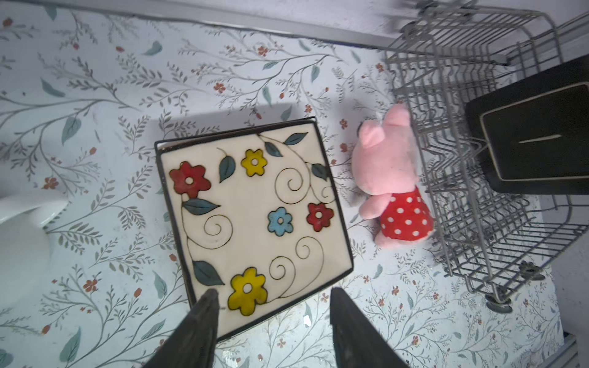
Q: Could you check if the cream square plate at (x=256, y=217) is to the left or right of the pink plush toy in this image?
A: Left.
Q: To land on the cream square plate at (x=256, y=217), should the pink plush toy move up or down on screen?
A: Down.
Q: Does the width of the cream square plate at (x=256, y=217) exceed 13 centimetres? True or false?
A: True.
